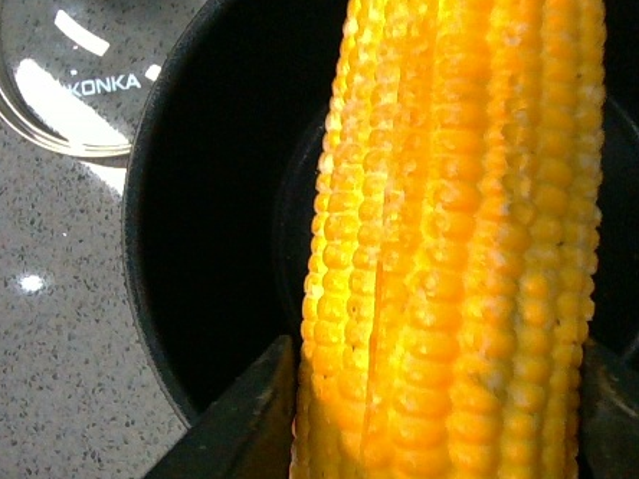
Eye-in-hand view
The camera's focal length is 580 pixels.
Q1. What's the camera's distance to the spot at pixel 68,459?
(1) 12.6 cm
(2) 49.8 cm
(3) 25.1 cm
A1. 3

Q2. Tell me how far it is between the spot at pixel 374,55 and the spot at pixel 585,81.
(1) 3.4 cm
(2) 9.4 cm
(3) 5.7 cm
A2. 1

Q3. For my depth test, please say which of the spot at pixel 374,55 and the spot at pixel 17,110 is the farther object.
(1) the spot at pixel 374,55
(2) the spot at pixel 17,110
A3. 2

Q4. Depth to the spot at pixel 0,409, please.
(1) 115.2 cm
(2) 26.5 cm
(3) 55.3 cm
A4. 2

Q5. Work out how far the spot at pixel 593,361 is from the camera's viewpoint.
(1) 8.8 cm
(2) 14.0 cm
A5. 1

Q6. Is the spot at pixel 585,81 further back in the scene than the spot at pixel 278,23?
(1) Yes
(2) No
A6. 2

